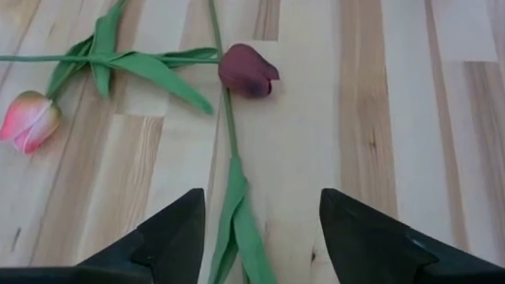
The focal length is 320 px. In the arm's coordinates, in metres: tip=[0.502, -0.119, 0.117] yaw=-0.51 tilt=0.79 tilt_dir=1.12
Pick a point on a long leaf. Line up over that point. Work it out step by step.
Long leaf: at (140, 63)
Spot straight below the gripper: (259, 249)
Offset right in the picture ~ -0.094 m
Offset up in the picture ~ 0.145 m
Picture right, in the arm's axes = (cos(yaw), sin(yaw)) = (cos(-0.51), sin(-0.51)) = (0.873, -0.488)
Picture up, in the arm's axes = (-sin(yaw), cos(yaw)) = (0.488, 0.873)
Move = offset right * picture right + offset up * picture up = -0.094 * (0.873, -0.488) + 0.145 * (0.488, 0.873) = (-0.011, 0.172) m
Goal = tip + move = (0.502, -0.119) + (-0.011, 0.172) = (0.491, 0.053) m
Length of the move = sqrt((-0.011)**2 + 0.172**2) = 0.172 m
Already lined up (within 0.02 m)? 0.172 >= 0.02, so no
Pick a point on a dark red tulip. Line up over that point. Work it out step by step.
Dark red tulip: at (246, 72)
Spot straight below the gripper: (259, 249)
Offset right in the picture ~ -0.006 m
Offset up in the picture ~ 0.123 m
Picture right, in the arm's axes = (cos(yaw), sin(yaw)) = (cos(-0.51), sin(-0.51)) = (0.873, -0.488)
Picture up, in the arm's axes = (-sin(yaw), cos(yaw)) = (0.488, 0.873)
Move = offset right * picture right + offset up * picture up = -0.006 * (0.873, -0.488) + 0.123 * (0.488, 0.873) = (0.055, 0.110) m
Goal = tip + move = (0.502, -0.119) + (0.055, 0.110) = (0.557, -0.009) m
Length of the move = sqrt(0.055**2 + 0.110**2) = 0.123 m
Already lined up (within 0.02 m)? 0.123 >= 0.02, so no
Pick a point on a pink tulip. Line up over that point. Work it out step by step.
Pink tulip: at (32, 114)
Spot straight below the gripper: (259, 249)
Offset right in the picture ~ -0.167 m
Offset up in the picture ~ 0.094 m
Picture right, in the arm's axes = (cos(yaw), sin(yaw)) = (cos(-0.51), sin(-0.51)) = (0.873, -0.488)
Picture up, in the arm's axes = (-sin(yaw), cos(yaw)) = (0.488, 0.873)
Move = offset right * picture right + offset up * picture up = -0.167 * (0.873, -0.488) + 0.094 * (0.488, 0.873) = (-0.100, 0.164) m
Goal = tip + move = (0.502, -0.119) + (-0.100, 0.164) = (0.402, 0.045) m
Length of the move = sqrt((-0.100)**2 + 0.164**2) = 0.192 m
Already lined up (within 0.02 m)? 0.192 >= 0.02, so no
